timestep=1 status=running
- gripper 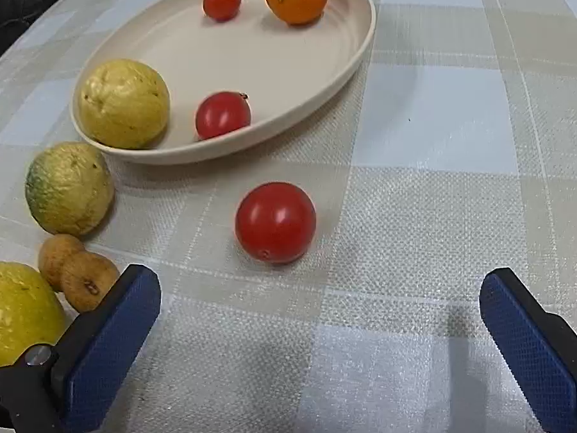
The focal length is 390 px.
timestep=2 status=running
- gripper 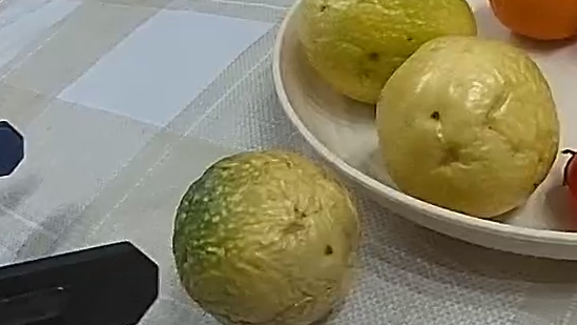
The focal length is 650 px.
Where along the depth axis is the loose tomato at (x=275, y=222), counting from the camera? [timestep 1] 0.134 m.
